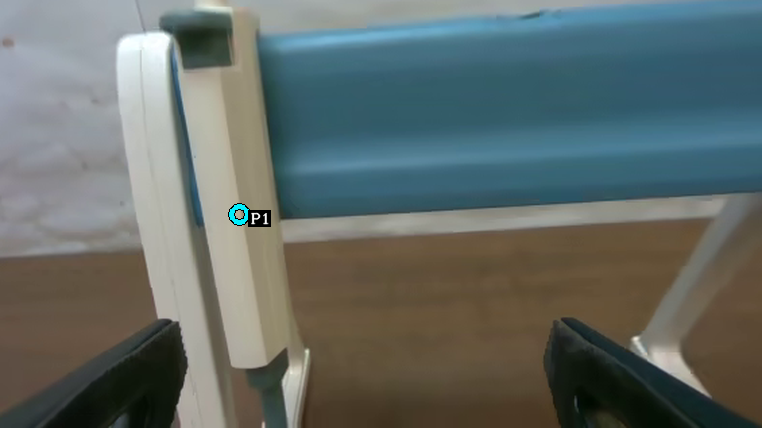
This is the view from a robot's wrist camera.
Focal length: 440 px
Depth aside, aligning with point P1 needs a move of 42 mm to the left and 2 mm up.
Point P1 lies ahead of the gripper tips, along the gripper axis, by 52 mm.
